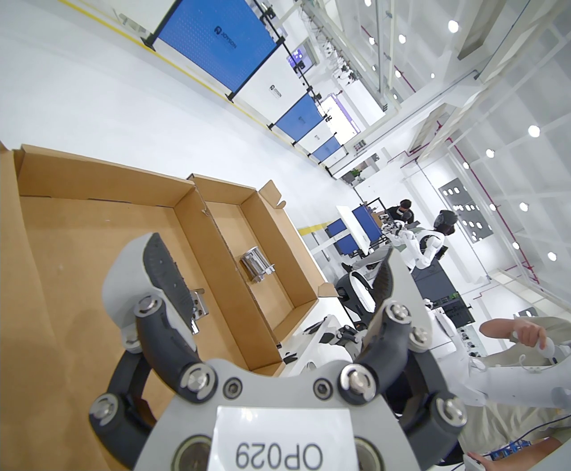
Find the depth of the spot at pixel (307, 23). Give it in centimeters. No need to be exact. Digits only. 457
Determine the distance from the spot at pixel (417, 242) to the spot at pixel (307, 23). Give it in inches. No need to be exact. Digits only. 221
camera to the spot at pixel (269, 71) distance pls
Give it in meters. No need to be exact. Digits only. 3.07
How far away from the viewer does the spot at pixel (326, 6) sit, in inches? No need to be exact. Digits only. 192
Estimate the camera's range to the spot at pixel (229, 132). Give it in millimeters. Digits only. 2570
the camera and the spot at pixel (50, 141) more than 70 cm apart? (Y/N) Y.
